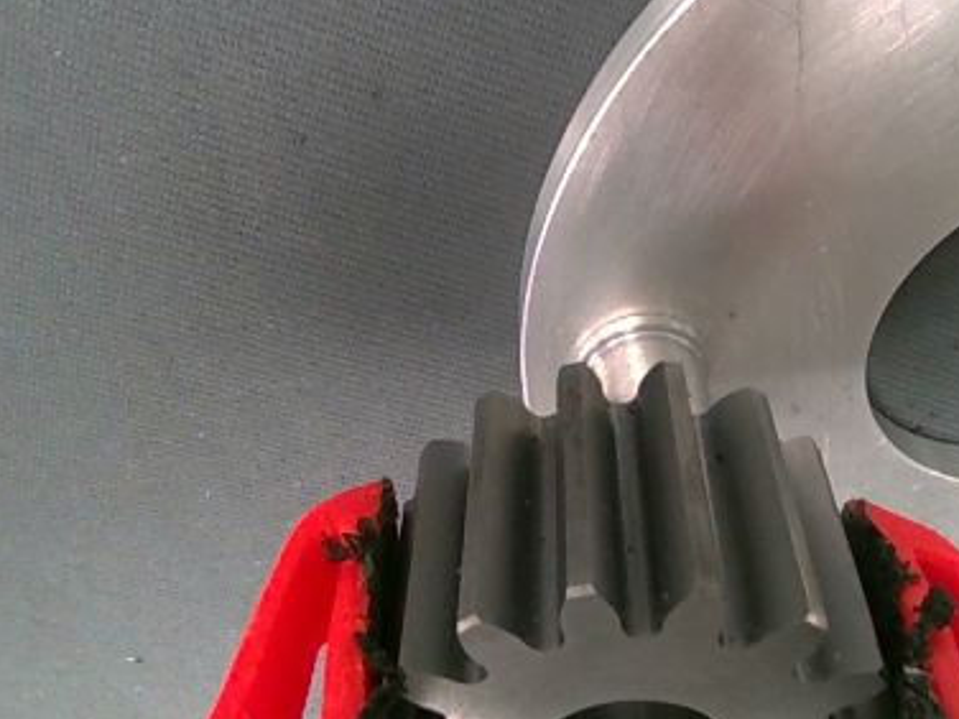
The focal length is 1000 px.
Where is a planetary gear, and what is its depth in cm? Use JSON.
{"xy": [626, 646], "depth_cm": 7.3}
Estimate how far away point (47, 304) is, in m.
0.117
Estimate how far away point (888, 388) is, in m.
0.130
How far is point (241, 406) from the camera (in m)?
0.128
